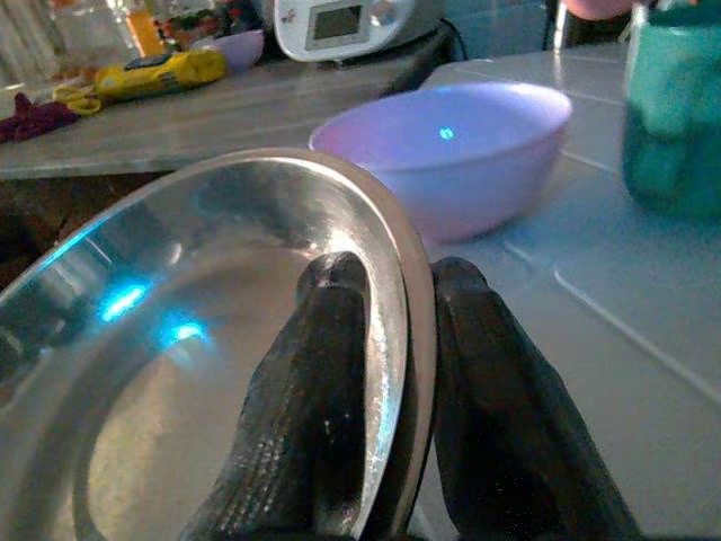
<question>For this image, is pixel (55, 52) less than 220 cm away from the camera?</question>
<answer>Yep</answer>
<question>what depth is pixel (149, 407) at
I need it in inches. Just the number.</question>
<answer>6.1</answer>
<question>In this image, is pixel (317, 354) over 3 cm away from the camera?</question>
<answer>Yep</answer>
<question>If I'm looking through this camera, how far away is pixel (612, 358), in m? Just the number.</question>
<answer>0.158</answer>
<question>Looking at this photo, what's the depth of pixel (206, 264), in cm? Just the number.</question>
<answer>17.4</answer>
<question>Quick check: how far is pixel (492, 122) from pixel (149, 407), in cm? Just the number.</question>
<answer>22.1</answer>
